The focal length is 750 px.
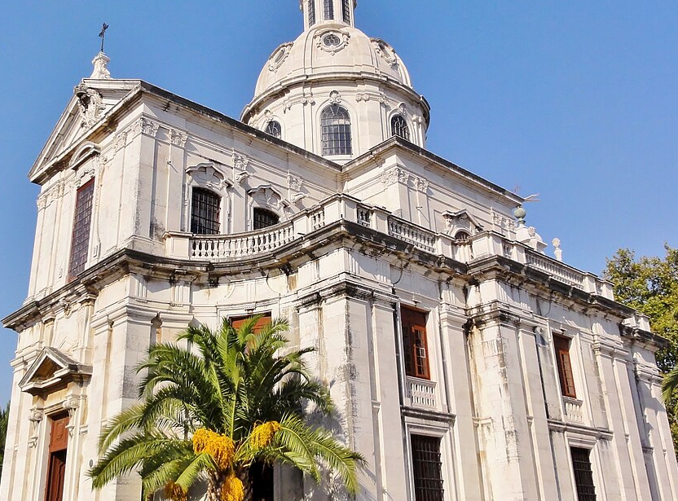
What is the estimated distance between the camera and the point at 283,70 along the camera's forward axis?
34468mm

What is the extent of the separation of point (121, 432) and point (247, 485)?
2953 mm

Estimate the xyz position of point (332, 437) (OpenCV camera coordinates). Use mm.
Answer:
(-137, 4211, 16899)

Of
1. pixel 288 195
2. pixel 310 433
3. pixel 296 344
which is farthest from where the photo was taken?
pixel 288 195

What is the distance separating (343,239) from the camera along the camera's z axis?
1907 centimetres

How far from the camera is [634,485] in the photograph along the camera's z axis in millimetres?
24349

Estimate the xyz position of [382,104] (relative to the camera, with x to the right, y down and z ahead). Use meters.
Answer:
(1.90, -6.36, 32.83)

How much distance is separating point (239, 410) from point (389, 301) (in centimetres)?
528

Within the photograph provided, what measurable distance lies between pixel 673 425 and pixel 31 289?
26810 millimetres

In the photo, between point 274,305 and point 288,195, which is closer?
point 274,305

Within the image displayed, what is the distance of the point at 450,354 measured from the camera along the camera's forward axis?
68.9ft

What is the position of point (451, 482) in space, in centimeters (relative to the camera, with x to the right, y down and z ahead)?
(292, 606, 1956)

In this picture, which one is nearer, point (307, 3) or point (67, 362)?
point (67, 362)

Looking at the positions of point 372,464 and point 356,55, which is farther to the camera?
point 356,55

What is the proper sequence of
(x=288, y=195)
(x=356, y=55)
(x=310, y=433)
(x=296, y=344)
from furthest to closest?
(x=356, y=55) → (x=288, y=195) → (x=296, y=344) → (x=310, y=433)

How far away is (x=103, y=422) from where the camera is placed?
1901 cm

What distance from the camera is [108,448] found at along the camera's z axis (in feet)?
61.4

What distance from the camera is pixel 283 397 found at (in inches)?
669

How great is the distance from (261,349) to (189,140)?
9595 millimetres

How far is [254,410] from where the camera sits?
54.3 feet

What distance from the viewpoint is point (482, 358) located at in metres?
21.6

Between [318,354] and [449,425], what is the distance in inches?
170

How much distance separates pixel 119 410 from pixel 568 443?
508 inches
